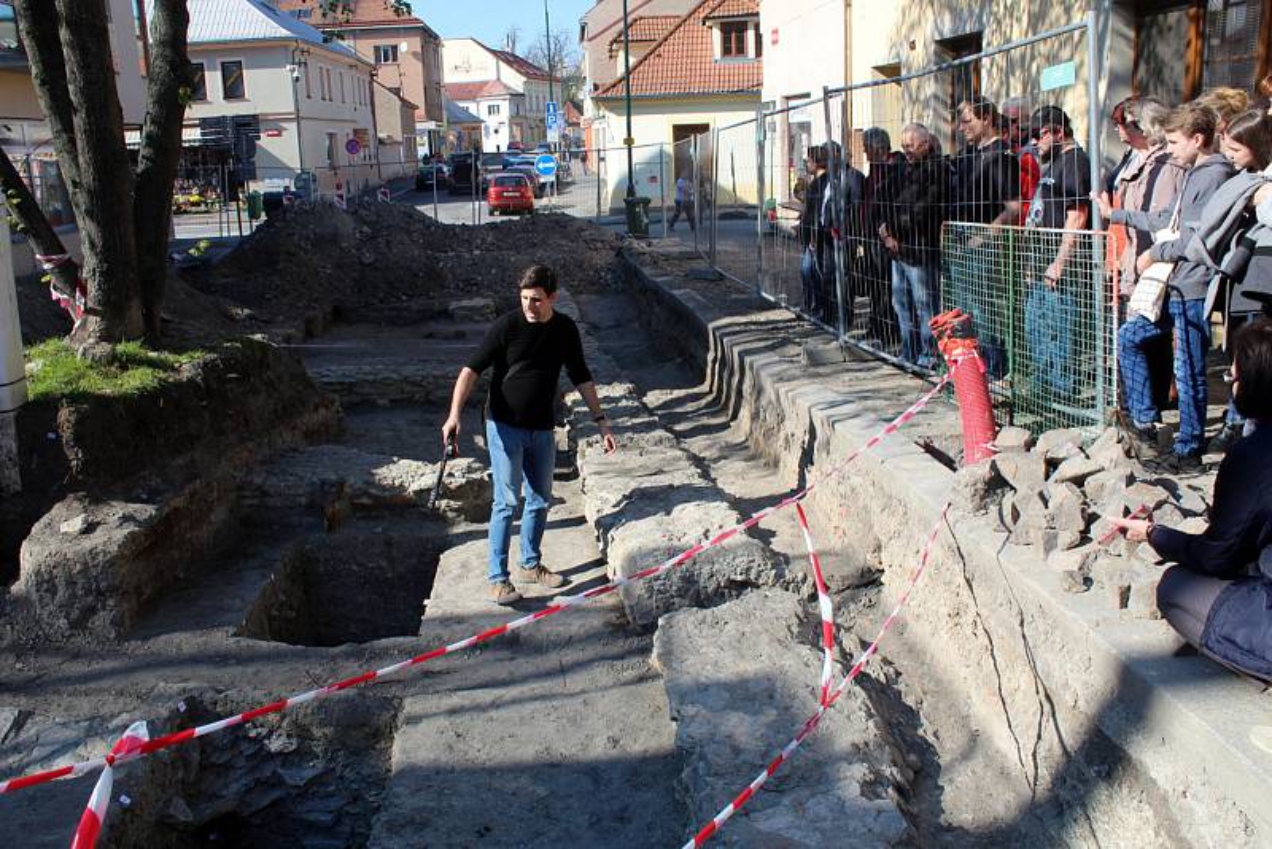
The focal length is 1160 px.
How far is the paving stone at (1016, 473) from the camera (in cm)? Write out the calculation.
Edges: (996, 469), (1046, 469)
Physical size: about 21.0 cm
Apparent size = 1046 - 996 = 50 px
Distance from the camera = focal length * physical size / apparent size = 1160 * 21.0 / 50 = 487.2 cm
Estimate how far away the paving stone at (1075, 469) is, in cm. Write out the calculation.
Edges: (1050, 483), (1091, 459)
Physical size: about 19.2 cm
Apparent size = sqrt((1091 - 1050)^2 + (483 - 459)^2) = 48 px
Distance from the camera = focal length * physical size / apparent size = 1160 * 19.2 / 48 = 464.0 cm
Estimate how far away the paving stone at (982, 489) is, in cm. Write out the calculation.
Edges: (953, 486), (1007, 486)
Physical size: about 22.6 cm
Apparent size = 1007 - 953 = 54 px
Distance from the camera = focal length * physical size / apparent size = 1160 * 22.6 / 54 = 485.5 cm
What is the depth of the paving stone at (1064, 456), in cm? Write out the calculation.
Edges: (1046, 461), (1078, 447)
Physical size: about 15.1 cm
Apparent size = sqrt((1078 - 1046)^2 + (461 - 447)^2) = 35 px
Distance from the camera = focal length * physical size / apparent size = 1160 * 15.1 / 35 = 500.5 cm
